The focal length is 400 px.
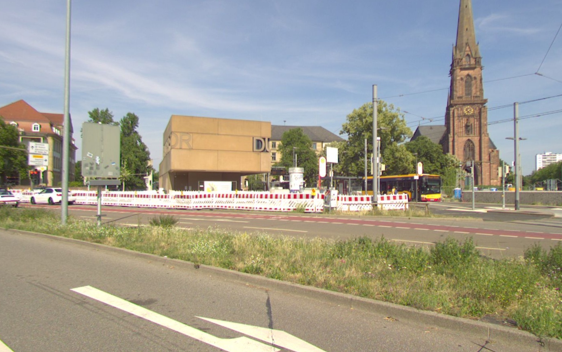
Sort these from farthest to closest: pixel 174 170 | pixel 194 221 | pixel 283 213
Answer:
pixel 174 170 → pixel 283 213 → pixel 194 221

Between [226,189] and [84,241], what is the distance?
27305 mm

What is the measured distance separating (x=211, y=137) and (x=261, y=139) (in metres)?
4.74

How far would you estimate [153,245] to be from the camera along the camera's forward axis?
9069 mm

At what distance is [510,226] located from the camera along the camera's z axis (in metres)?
15.6

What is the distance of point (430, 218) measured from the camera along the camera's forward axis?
18.2 metres

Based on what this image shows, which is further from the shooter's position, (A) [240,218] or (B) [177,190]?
(B) [177,190]

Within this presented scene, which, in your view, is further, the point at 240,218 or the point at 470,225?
the point at 240,218

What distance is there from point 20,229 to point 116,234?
14.1 ft

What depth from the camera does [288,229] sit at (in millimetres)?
14334

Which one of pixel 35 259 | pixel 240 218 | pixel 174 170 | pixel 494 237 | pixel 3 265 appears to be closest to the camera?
pixel 3 265

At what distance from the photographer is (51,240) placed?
11017mm

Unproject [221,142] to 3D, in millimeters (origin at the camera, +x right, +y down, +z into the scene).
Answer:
(-5413, -2957, 36890)

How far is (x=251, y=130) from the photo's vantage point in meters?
37.9

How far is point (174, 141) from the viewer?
1399 inches

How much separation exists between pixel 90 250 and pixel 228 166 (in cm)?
2784

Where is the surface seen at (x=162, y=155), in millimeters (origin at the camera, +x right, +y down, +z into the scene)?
(-13683, -2322, 47229)

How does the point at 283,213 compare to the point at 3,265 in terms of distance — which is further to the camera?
the point at 283,213

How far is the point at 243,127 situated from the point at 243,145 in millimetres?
1609

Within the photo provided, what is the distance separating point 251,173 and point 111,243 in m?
28.1

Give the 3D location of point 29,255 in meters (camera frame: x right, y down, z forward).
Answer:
(-5.45, 1.67, 9.01)

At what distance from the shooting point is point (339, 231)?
13812 millimetres

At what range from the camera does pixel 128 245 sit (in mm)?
8962
